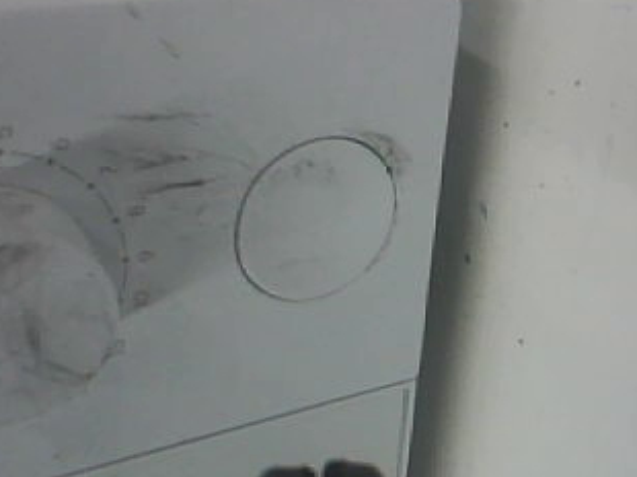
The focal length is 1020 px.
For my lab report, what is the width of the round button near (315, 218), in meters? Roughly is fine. 0.03 meters
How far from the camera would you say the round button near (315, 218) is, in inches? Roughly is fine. 8 inches
